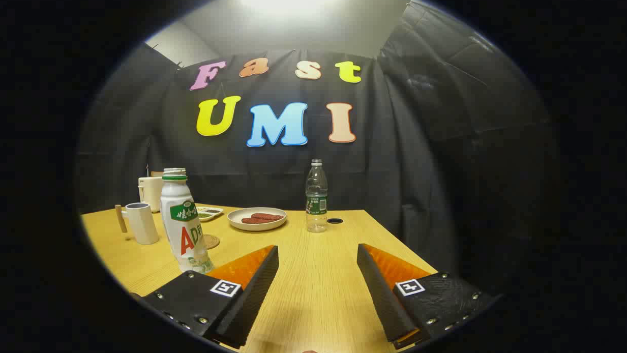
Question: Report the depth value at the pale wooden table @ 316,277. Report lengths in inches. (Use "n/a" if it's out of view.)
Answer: I'd say 8.0in.

